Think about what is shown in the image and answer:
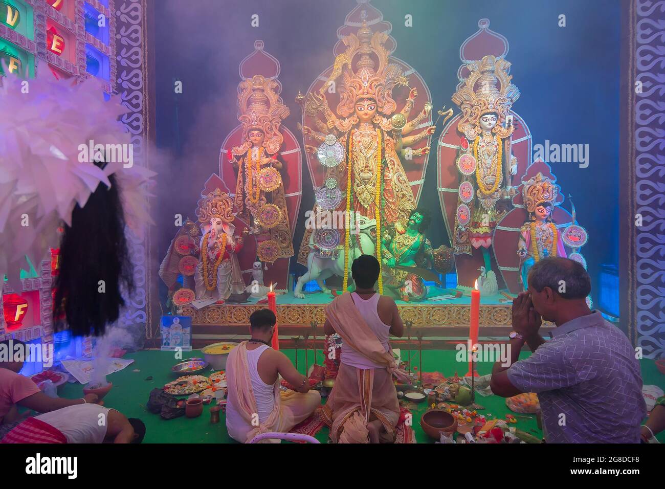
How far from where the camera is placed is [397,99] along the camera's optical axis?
5.08 meters

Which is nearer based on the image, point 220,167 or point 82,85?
point 82,85

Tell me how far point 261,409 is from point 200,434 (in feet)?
2.26

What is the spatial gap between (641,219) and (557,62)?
7.42ft

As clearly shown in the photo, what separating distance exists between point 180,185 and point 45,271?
1.88m

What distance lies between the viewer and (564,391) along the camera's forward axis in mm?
1724

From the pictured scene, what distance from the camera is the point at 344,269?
193 inches

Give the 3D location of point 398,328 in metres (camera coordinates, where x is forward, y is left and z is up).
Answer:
(2.66, -0.49, -0.63)

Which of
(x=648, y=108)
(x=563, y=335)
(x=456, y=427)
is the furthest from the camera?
(x=648, y=108)

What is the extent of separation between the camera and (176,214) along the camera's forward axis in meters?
4.97

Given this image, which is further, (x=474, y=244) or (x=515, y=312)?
(x=474, y=244)

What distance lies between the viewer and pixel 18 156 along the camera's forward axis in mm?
1498

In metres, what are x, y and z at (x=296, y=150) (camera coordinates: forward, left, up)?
(5.16, 0.53, 1.38)

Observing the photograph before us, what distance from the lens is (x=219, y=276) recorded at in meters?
4.88

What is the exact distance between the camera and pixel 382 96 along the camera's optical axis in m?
4.95

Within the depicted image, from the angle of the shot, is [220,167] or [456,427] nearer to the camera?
[456,427]

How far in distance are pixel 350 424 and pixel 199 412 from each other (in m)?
1.40

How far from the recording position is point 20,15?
11.3ft

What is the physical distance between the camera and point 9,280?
5.62 feet

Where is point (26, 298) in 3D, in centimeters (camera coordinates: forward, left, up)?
(369, 318, -56)

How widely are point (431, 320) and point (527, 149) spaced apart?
2703mm

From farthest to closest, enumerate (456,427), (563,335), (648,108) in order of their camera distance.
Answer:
(648,108) → (456,427) → (563,335)

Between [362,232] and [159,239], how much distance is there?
2823 millimetres
